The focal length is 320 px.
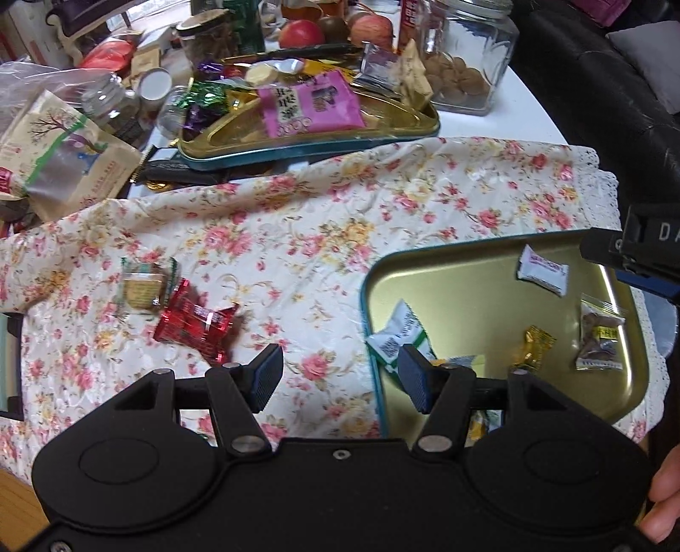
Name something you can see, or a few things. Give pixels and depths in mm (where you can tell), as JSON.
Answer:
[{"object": "gold tray", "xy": [612, 403]}, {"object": "floral cloth", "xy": [297, 237], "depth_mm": 309}, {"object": "tan wrapped biscuit", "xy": [142, 289], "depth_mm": 265}]

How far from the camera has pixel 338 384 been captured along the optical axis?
253mm

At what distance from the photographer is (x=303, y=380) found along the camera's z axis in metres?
0.255

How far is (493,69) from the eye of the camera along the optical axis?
31.8 centimetres

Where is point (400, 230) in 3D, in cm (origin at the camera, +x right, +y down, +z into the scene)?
(5.7, -4.6, 30.9)

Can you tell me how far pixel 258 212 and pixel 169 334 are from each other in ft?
0.502

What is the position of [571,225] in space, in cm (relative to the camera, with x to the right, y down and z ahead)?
(28.0, -6.3, 31.1)

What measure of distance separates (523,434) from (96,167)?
44.5 cm

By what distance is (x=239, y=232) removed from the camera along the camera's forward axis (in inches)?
12.34

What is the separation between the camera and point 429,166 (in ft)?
1.074

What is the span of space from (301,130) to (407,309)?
0.209 meters

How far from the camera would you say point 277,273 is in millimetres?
294

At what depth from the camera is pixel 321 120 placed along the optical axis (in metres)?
0.304

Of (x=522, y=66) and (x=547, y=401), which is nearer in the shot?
(x=547, y=401)

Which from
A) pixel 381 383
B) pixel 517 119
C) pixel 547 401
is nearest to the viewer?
pixel 547 401

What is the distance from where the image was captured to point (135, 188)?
1.058 feet

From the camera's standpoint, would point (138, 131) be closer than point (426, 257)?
No

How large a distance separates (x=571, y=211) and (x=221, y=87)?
448 mm
